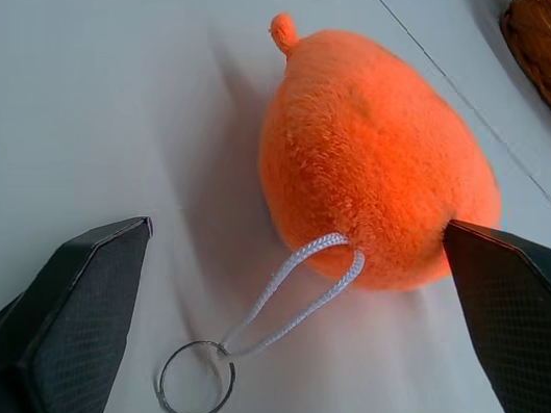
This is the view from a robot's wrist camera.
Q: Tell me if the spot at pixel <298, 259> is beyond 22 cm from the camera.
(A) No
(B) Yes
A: A
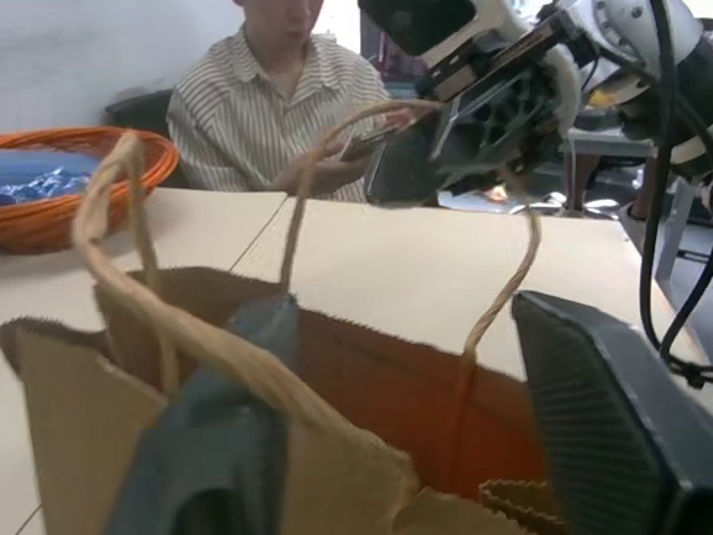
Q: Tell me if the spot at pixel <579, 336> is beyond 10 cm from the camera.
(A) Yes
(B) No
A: B
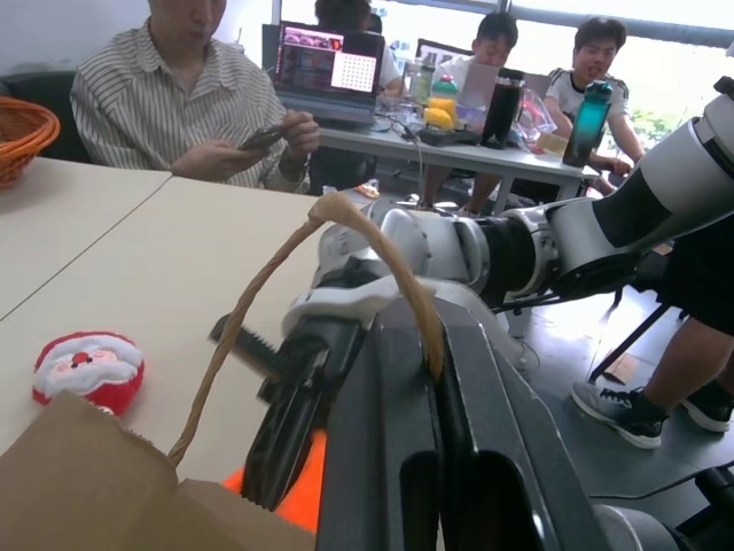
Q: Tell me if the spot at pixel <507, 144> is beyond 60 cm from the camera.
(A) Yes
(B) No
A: A
